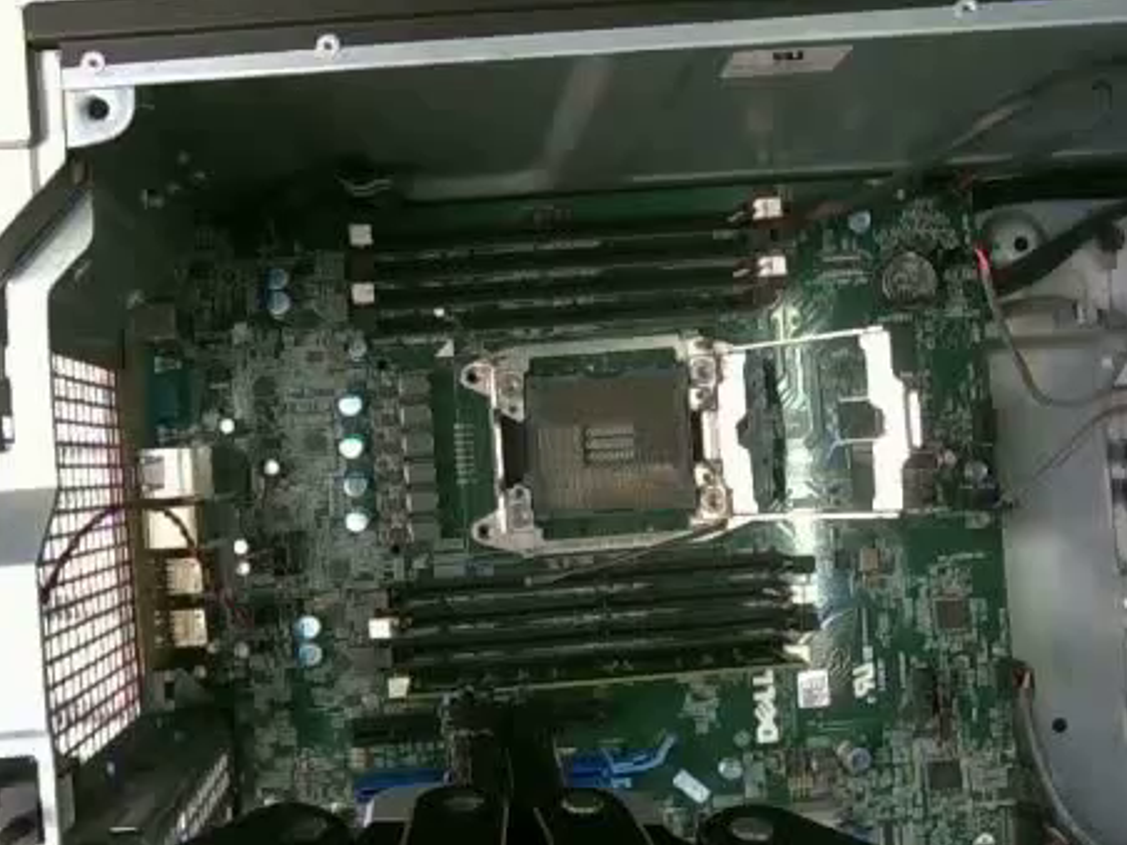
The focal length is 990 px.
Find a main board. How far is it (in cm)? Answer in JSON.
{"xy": [622, 459], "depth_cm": 35.2}
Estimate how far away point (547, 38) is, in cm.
20.8
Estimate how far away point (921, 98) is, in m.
0.285
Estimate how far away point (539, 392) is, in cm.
35.2
